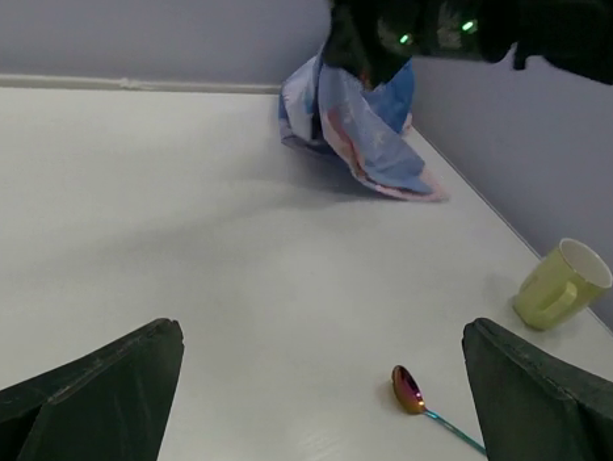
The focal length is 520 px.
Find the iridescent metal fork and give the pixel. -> Iridescent metal fork not visible.
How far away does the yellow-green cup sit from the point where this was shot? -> ~61.1 cm.
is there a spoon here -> Yes.
